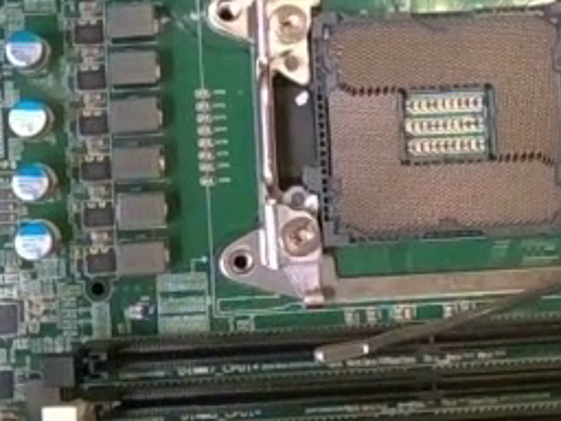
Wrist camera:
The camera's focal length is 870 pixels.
As far as I can tell, the surface at 213,406 is 192 millimeters from the camera.
Measured in 3D, the distance from the surface at 62,82 to the surface at 463,12 is 91 millimeters.
From where the picture was taken, the surface at 531,327 is about 198 millimeters away.
From the viewpoint of this photo, the surface at 463,12 is 197 millimeters away.
